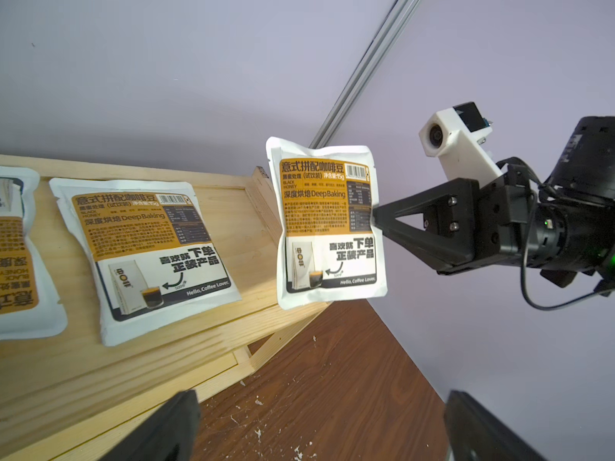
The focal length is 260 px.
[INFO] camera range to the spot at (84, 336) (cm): 15
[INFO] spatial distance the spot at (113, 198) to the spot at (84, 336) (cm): 9
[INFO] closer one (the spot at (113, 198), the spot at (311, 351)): spot at (113, 198)
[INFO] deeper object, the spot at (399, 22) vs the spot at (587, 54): spot at (399, 22)
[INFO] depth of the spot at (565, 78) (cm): 41
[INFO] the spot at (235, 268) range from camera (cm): 23
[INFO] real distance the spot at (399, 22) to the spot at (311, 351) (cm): 63
